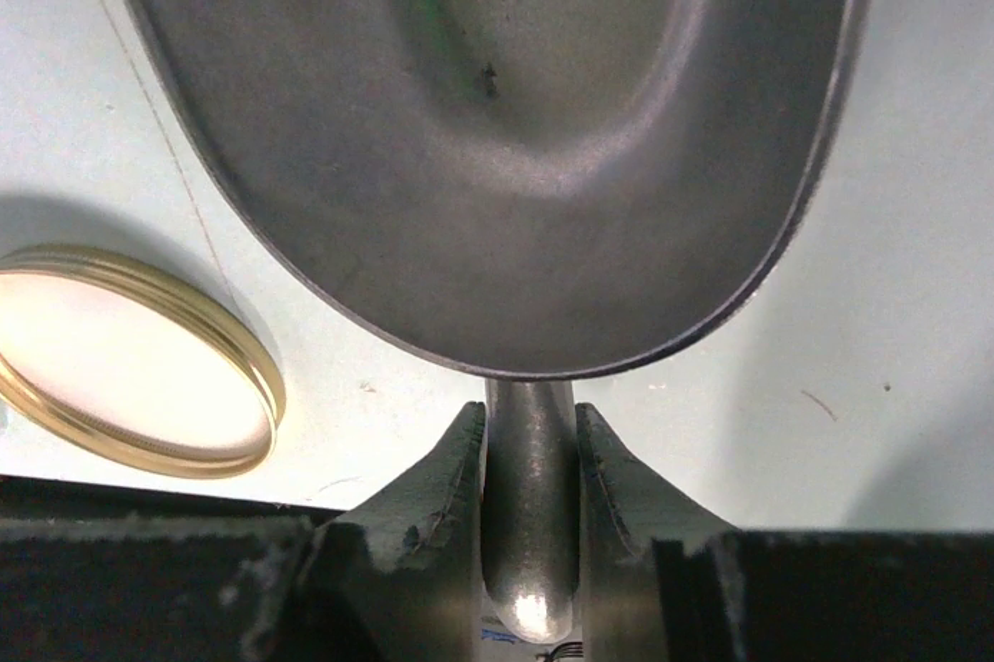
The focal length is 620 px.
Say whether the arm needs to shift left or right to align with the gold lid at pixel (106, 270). Left
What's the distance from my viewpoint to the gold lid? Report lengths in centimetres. Approximately 14.5 centimetres
